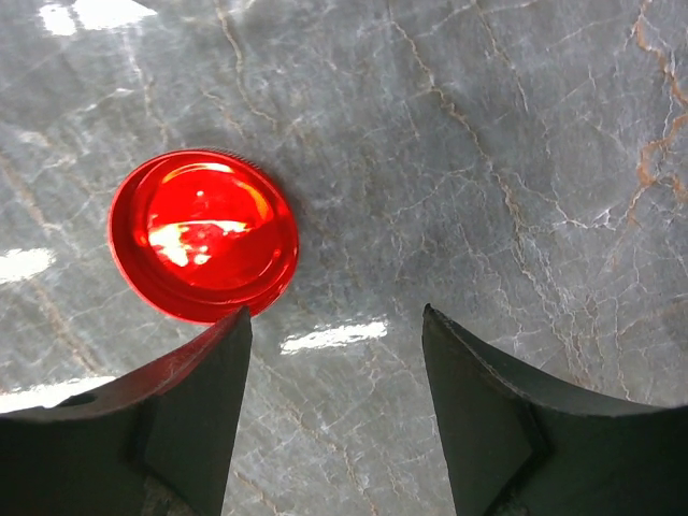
**how about the spot at 497,448, is it farther than 40 mm from the camera**
yes

**Find the depth of the spot at 208,304. Use mm.**
Looks like 163 mm.

**Range to the spot at 73,110? Use mm.**
It's 138 mm away.

**Check if the spot at 209,419 is closer to camera than the spot at 670,80.**
yes

**Where along the depth axis is the spot at 273,228, counting from the camera? Use mm.**
About 153 mm.

